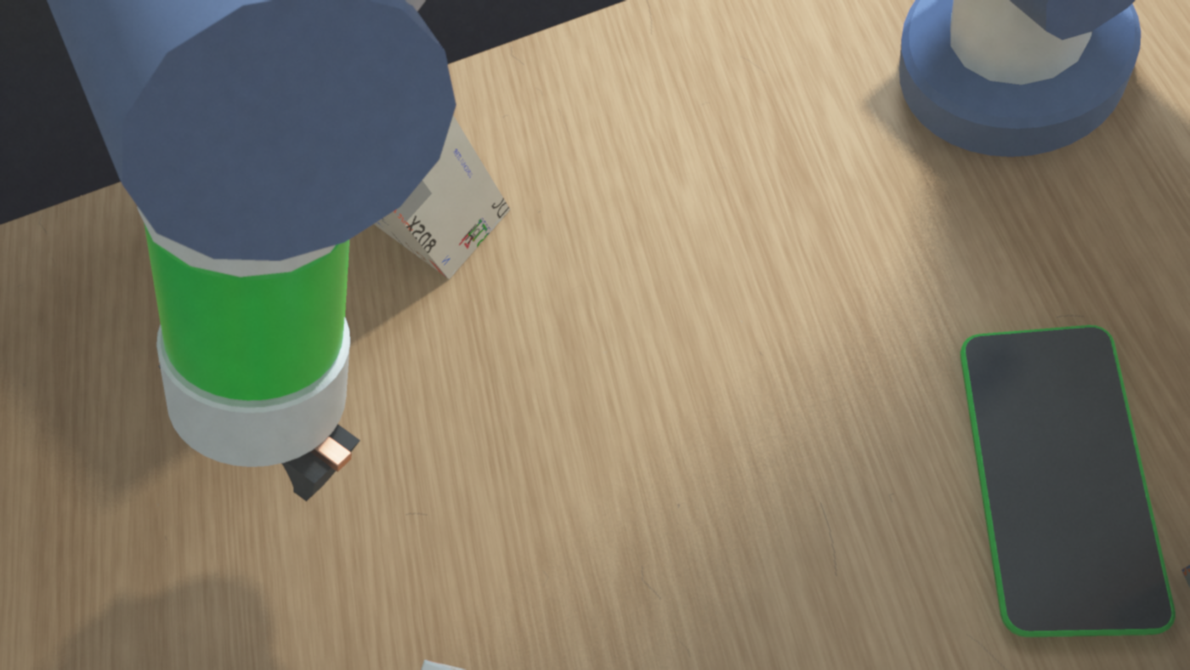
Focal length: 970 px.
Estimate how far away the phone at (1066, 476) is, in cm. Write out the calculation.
Real size: about 15.0 cm
Opposite edges: (1043, 328), (1091, 635)
Size in the image = sqrt((1091 - 1043)^2 + (635 - 328)^2) = 311 px
Distance from the camera = focal length * real size / size in the image = 970 * 15.0 / 311 = 46.8 cm
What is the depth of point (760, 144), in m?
0.587
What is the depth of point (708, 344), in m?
0.543
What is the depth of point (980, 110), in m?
0.522
